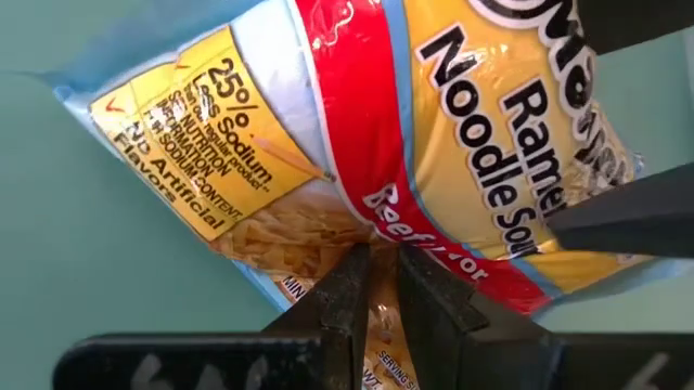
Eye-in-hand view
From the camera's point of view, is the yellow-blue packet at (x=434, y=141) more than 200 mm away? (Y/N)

N

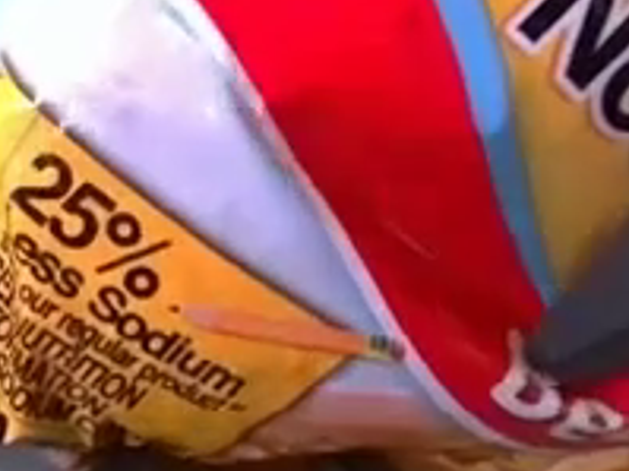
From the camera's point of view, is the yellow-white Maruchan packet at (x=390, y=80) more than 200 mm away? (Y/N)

N

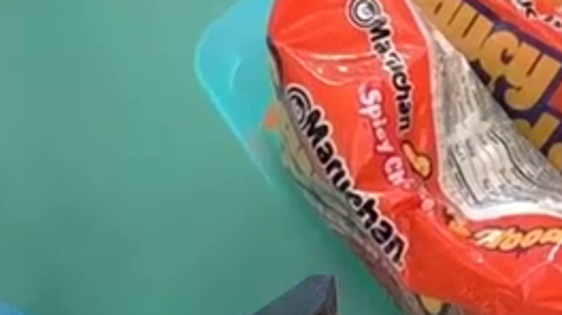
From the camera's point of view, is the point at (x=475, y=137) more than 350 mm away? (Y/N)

N

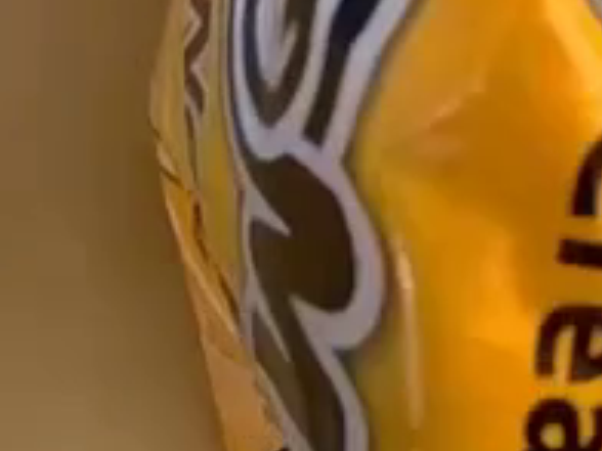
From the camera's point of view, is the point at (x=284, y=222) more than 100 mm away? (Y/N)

N

